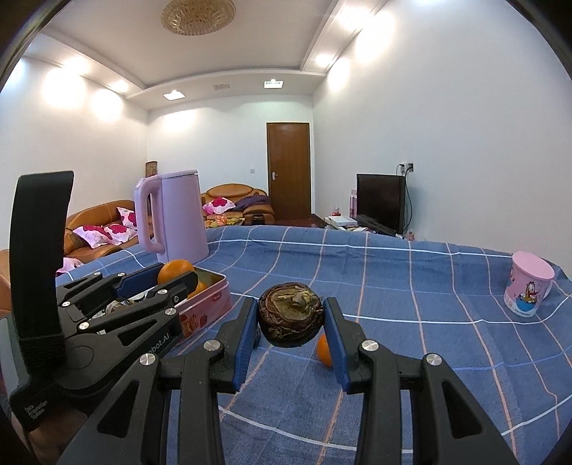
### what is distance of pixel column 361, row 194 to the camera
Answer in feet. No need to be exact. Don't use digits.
Seven feet

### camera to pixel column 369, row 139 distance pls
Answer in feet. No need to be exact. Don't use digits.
Seven feet

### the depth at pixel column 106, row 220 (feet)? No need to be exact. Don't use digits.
Seven feet

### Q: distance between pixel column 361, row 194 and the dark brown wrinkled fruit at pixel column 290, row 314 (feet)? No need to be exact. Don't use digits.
Seven feet

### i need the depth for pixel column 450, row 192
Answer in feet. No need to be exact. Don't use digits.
Three feet

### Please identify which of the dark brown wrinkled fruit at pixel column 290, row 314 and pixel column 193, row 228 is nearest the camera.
The dark brown wrinkled fruit at pixel column 290, row 314

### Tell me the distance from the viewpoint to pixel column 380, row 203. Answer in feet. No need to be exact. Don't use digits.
Six feet

